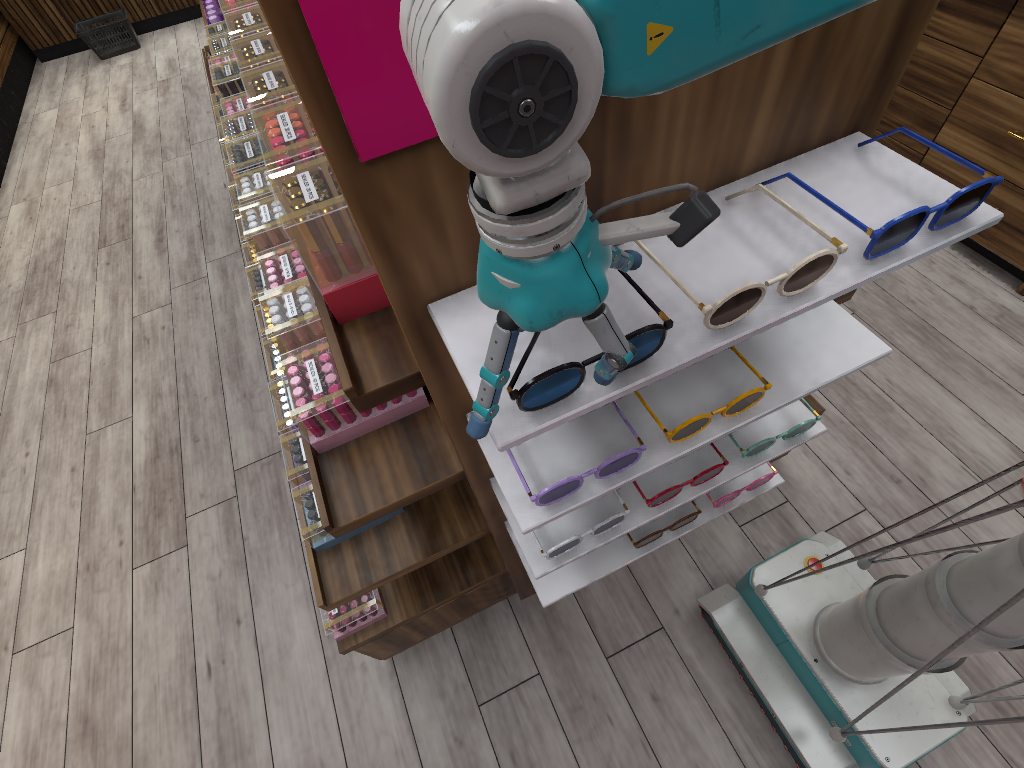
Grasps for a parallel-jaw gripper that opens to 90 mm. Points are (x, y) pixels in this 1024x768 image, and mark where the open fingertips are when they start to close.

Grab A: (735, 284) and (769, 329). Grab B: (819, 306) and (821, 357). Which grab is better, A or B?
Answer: A

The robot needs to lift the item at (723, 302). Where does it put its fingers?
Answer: [[756, 278], [784, 317]]

